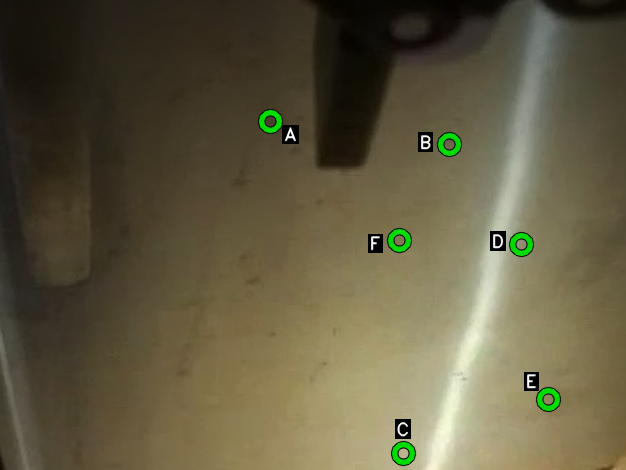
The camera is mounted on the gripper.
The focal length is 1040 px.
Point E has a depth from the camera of 106 cm.
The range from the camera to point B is 59 cm.
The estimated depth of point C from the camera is 106 cm.
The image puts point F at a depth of 67 cm.
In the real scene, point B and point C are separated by 54 cm, point to point.
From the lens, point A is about 52 cm away.
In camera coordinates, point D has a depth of 73 cm.
